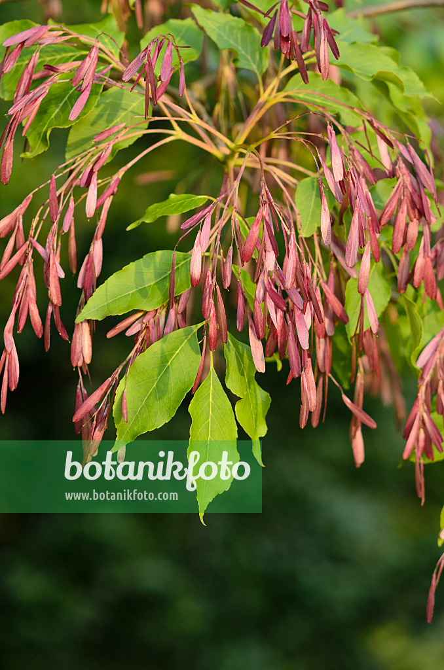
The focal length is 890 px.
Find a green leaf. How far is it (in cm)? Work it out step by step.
Position in the image: (212, 435)
Edge pixels: (201, 518), (212, 365)
Span in the image = √((212 - 201)² + (518 - 365)²) = 153 px
True span ≈ 6.8 cm
Distance from the camera = focal length · true span / span in the image = 890 · 6.8 / 153 = 39.6 cm
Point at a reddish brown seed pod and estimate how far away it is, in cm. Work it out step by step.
Position in the image: (255, 347)
Edge pixels: (248, 312), (261, 371)
Span in the image = √((261 - 248)² + (371 - 312)²) = 60 px
True span ≈ 2.7 cm
Distance from the camera = focal length · true span / span in the image = 890 · 2.7 / 60 = 40.0 cm
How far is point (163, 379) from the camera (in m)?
0.401
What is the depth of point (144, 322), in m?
0.418
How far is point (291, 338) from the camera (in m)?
0.391
